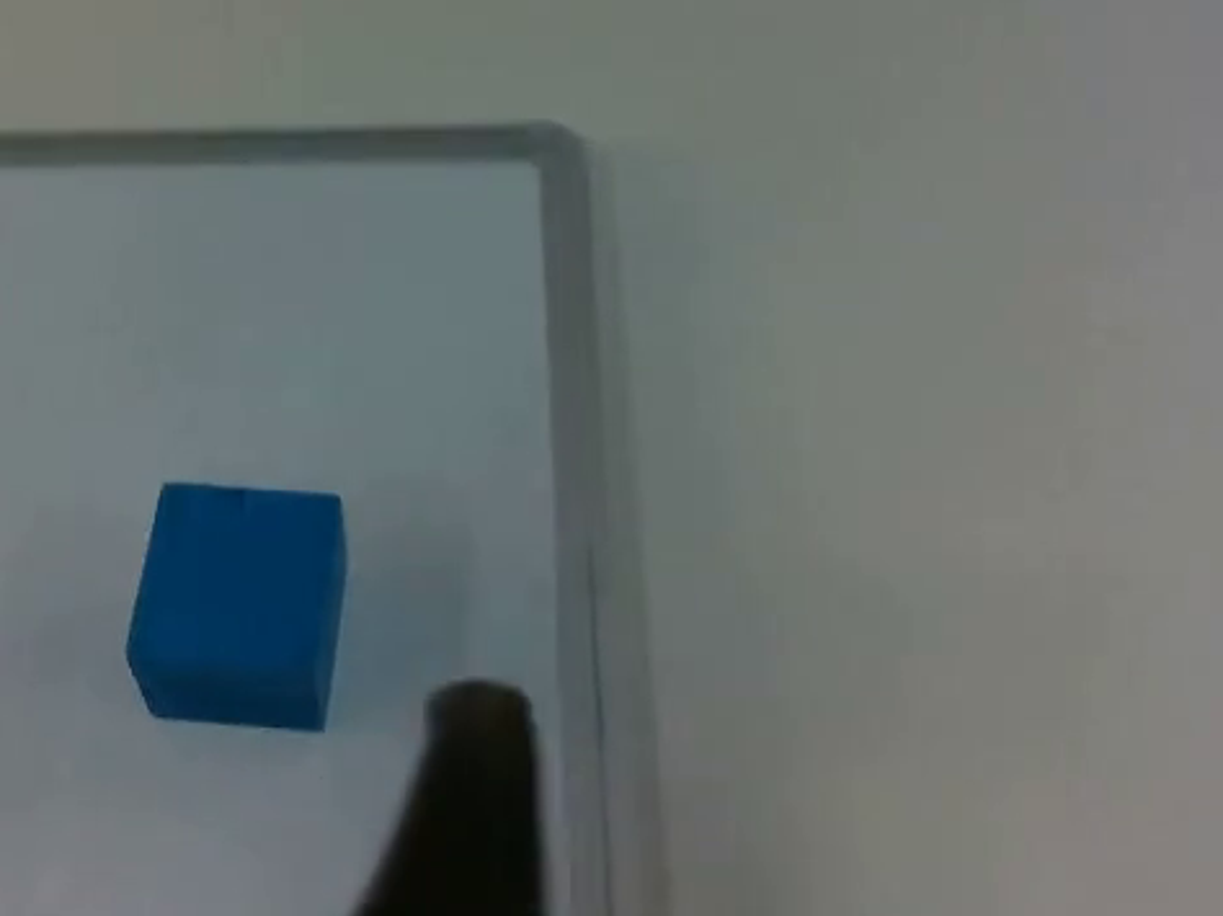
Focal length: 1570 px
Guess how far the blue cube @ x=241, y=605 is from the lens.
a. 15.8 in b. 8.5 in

a

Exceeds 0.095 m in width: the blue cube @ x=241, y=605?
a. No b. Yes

a

